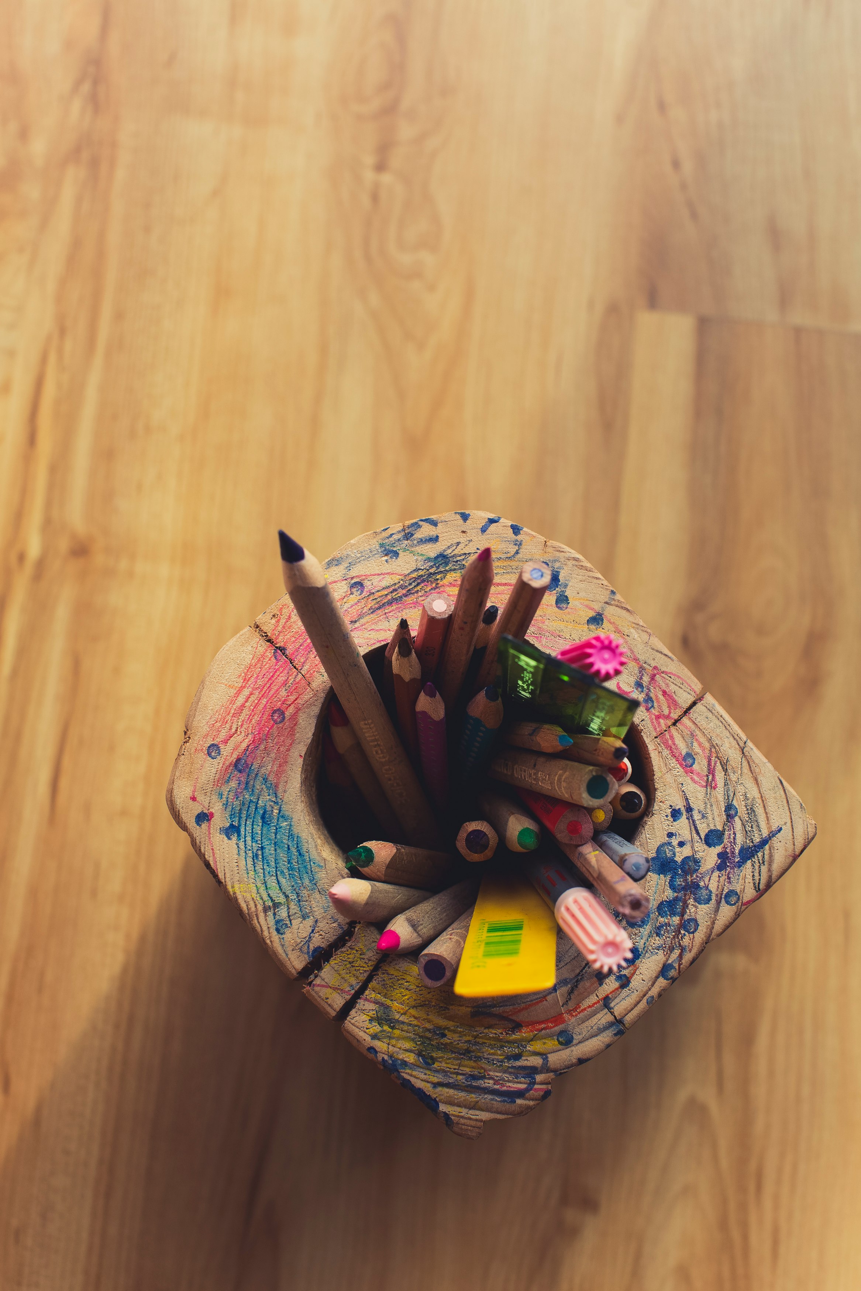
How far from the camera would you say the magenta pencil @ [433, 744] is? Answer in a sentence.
The distance between the lens and the magenta pencil @ [433, 744] is 0.249 m.

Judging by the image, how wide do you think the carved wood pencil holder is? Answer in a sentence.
For the carved wood pencil holder, the width is 0.127 m.

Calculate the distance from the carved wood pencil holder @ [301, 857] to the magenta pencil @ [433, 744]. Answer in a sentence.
The distance of the carved wood pencil holder @ [301, 857] from the magenta pencil @ [433, 744] is about 0.038 m.

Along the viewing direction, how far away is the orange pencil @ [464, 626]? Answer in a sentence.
In camera coordinates, the orange pencil @ [464, 626] has a depth of 0.237 m.

